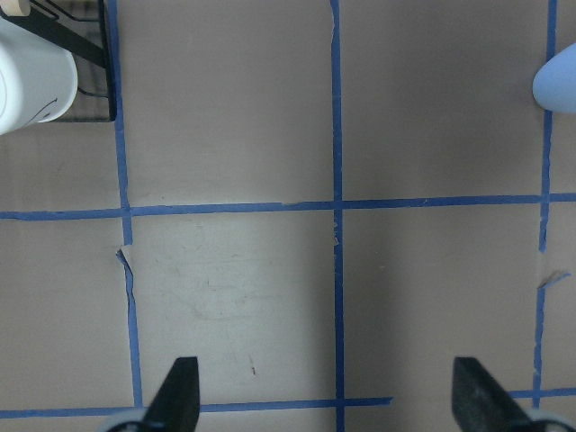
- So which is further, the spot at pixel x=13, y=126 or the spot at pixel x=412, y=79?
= spot at pixel x=412, y=79
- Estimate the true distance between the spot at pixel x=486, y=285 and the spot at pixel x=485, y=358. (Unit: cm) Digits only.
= 9.1
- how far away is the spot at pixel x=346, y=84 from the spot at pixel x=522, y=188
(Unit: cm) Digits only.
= 23.6
